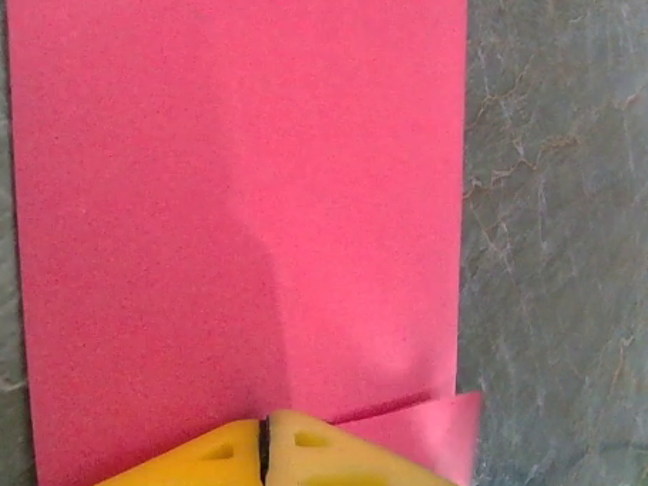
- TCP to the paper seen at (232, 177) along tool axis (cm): 1.5
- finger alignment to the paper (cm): left 0.7; up 4.1
